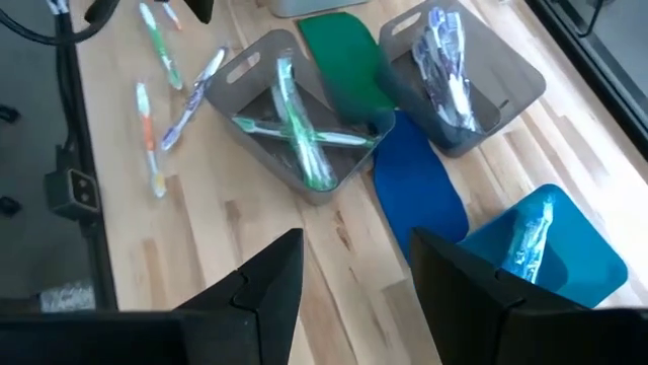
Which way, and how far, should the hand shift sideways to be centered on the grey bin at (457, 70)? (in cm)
right 14.9 cm
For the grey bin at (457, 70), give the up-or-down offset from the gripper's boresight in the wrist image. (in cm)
up 4.2 cm
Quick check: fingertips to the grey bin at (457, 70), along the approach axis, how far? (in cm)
34.2 cm
